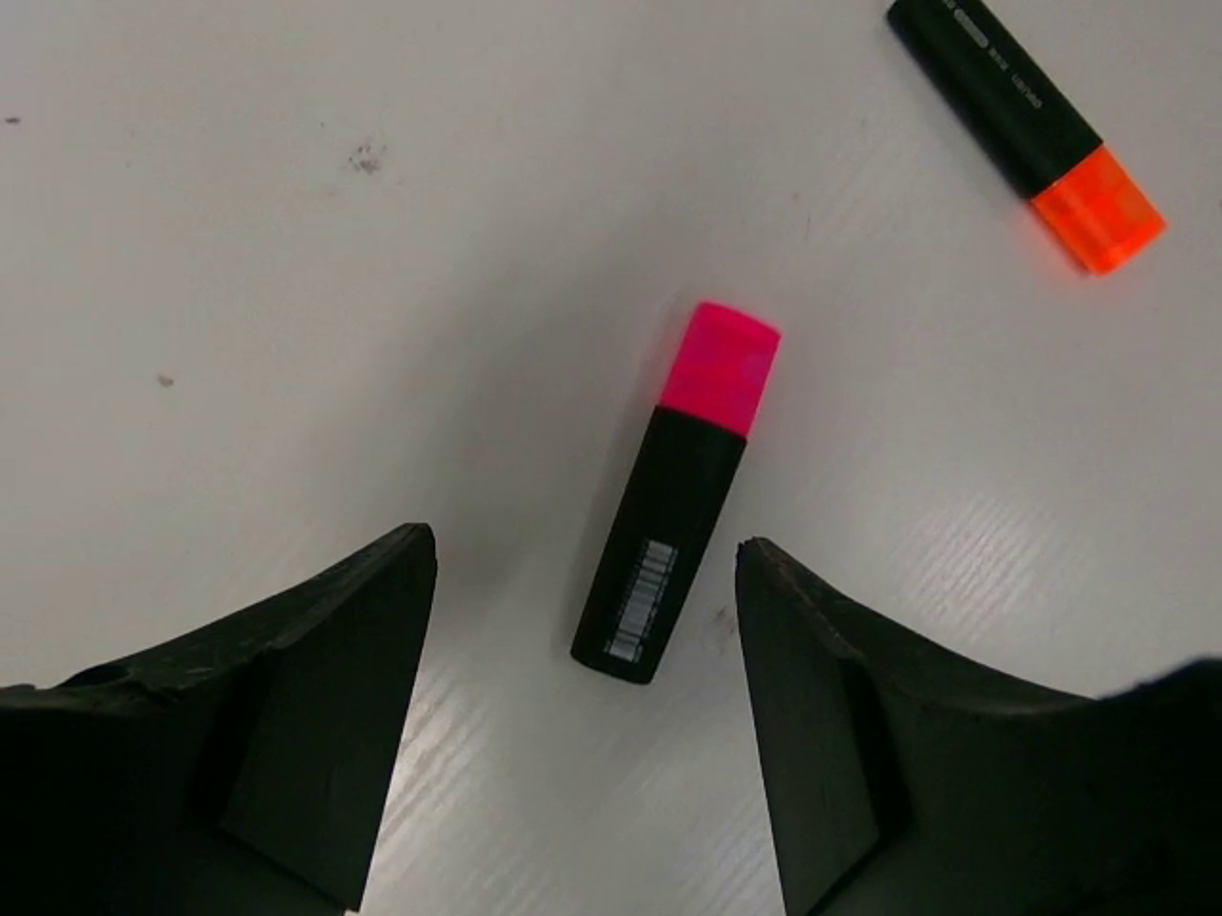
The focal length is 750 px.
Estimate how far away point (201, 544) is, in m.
0.197
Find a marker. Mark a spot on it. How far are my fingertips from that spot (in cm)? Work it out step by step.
Where the fingertips would meet: pixel (580, 549), depth ~ 14.9 cm
Marker: pixel (701, 418), depth ~ 20.0 cm
Ahead = object depth - fingertip depth = 20.0 - 14.9 = 5.1 cm
Right of the fingertips ~ 3.0 cm
Down from the fingertips ~ -2.9 cm
Distance = sqrt(ahead**2 + right**2 + down**2) = sqrt(5.1**2 + 3.0**2 + (-2.9)**2) = 6.6 cm
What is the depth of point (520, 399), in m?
0.210
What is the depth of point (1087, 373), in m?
0.232
